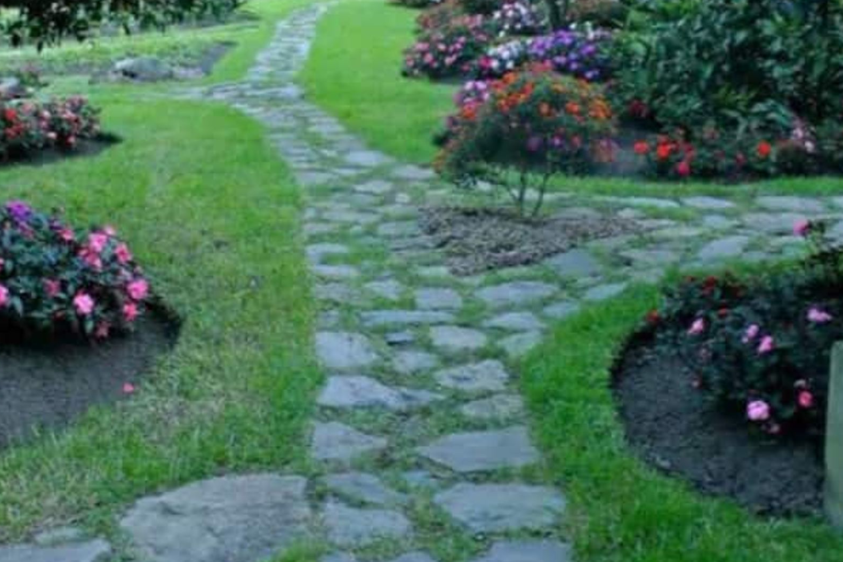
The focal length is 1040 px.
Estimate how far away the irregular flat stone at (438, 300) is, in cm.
536.3
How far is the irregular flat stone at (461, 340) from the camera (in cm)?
481.6
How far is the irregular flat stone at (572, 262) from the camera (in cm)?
593.4
